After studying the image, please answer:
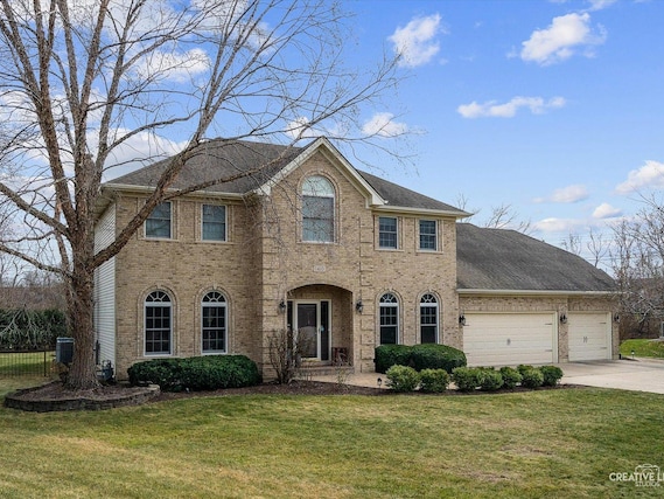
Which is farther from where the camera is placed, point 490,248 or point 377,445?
point 490,248

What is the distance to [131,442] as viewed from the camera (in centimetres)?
1148

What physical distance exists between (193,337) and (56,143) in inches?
288

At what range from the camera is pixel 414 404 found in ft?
50.8

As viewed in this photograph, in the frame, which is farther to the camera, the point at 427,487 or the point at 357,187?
the point at 357,187

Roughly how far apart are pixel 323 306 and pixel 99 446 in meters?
11.6

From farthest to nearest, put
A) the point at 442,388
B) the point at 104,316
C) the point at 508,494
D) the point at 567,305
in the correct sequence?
1. the point at 567,305
2. the point at 104,316
3. the point at 442,388
4. the point at 508,494

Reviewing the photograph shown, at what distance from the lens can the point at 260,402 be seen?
1560 centimetres

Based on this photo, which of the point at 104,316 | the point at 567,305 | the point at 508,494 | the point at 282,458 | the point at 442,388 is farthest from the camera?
the point at 567,305

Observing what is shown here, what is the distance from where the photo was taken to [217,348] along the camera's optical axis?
1996 centimetres

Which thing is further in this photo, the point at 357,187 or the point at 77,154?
the point at 357,187

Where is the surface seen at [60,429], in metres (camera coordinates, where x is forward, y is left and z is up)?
(12.44, 5.15, -3.40)

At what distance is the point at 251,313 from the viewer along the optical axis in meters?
20.3

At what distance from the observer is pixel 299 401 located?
15.9m

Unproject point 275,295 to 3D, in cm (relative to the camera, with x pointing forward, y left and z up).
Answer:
(1967, 167, -136)

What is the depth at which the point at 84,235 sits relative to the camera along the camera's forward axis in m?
15.2

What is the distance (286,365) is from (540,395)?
6.81 m

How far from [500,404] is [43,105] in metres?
12.3

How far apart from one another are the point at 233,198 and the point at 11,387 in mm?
8443

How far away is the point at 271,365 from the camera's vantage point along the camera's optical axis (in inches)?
767

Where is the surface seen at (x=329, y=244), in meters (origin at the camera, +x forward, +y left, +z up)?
(20.75, 0.07, 0.15)

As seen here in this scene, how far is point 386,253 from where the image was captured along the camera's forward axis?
73.6ft

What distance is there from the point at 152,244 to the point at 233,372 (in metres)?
4.46
